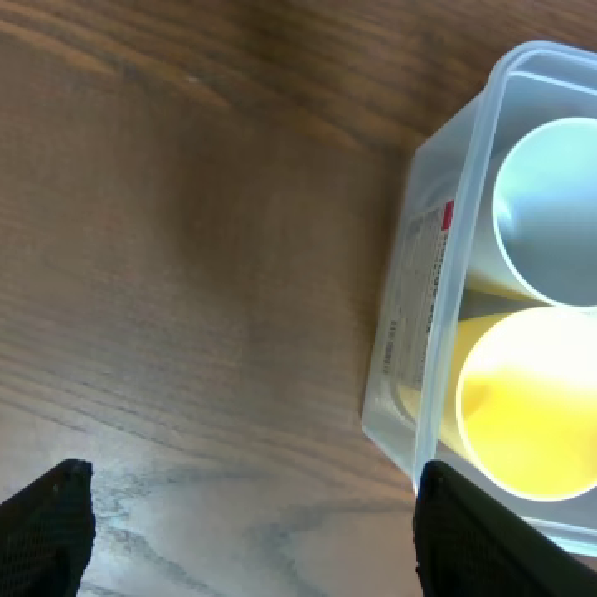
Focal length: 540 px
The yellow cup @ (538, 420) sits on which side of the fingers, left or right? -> right
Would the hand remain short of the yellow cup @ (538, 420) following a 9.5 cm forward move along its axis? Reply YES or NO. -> YES
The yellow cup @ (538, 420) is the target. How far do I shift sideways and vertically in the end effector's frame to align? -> 13.5 cm right, 8.5 cm down
